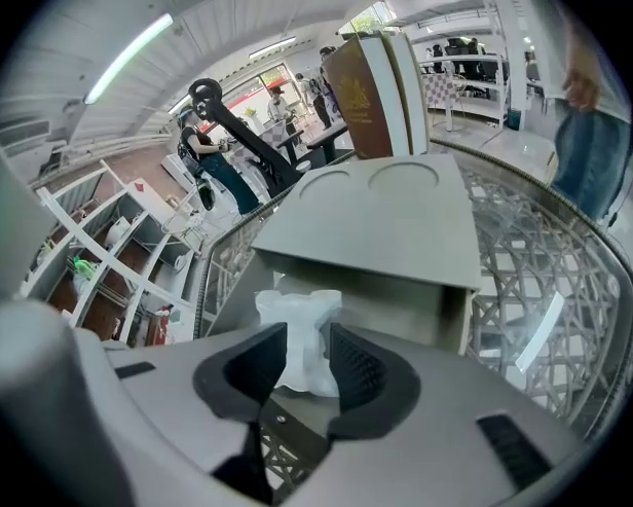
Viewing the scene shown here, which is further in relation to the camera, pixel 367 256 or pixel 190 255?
pixel 190 255

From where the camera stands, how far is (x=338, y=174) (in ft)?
0.715

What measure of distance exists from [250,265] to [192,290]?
215.7 cm

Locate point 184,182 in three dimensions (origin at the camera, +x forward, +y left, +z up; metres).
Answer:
(3.193, 3.590, 1.923)

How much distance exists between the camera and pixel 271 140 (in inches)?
47.09

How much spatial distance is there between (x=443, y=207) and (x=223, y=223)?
3.000 m

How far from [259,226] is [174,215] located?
2.709 meters

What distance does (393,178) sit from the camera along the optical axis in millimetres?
162

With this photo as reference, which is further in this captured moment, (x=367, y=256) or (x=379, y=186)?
(x=379, y=186)

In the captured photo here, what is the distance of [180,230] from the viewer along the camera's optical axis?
1.887 metres

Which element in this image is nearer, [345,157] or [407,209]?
[407,209]

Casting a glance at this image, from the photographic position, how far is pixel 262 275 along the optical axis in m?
0.215

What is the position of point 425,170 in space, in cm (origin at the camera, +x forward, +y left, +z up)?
(14.7, -12.8, 9.6)

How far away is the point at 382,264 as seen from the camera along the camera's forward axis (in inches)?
4.35

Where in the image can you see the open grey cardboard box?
[396, 297]

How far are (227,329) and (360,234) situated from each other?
0.671 ft

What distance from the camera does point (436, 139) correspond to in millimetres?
252

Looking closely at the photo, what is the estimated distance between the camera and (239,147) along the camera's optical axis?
1.193 metres
